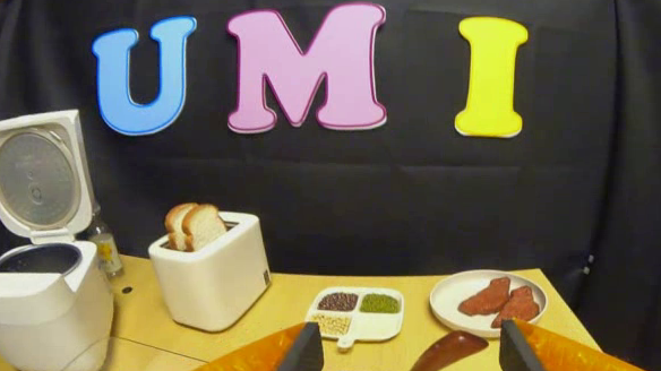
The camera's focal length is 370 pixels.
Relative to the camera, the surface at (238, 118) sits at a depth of 0.789 m.
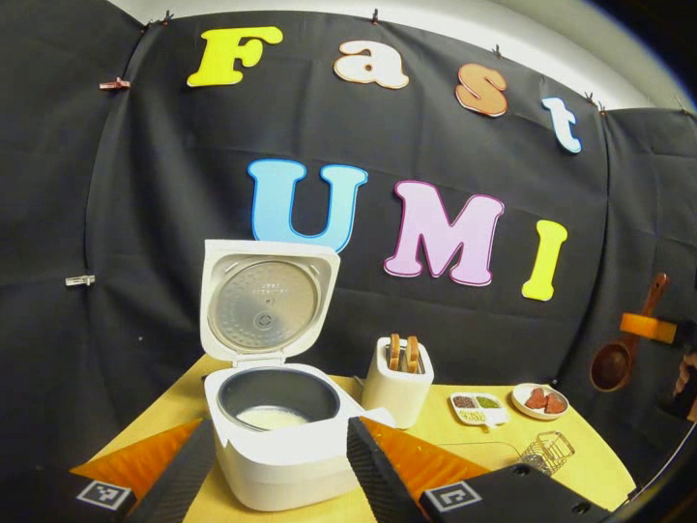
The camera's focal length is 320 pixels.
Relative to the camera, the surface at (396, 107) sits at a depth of 0.835 m.
